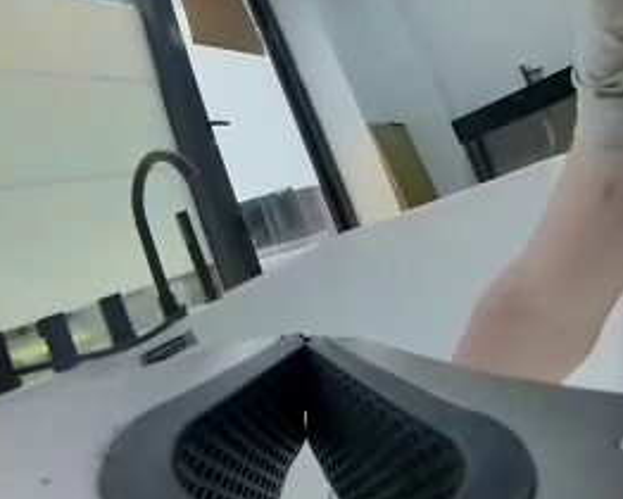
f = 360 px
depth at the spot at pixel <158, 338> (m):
0.59
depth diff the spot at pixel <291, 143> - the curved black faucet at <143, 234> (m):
1.17
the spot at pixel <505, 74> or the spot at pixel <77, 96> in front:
spot at pixel <77, 96>
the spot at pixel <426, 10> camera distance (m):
2.00
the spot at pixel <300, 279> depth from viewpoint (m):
0.77
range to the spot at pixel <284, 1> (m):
1.80
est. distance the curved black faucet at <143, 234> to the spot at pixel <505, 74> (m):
2.24
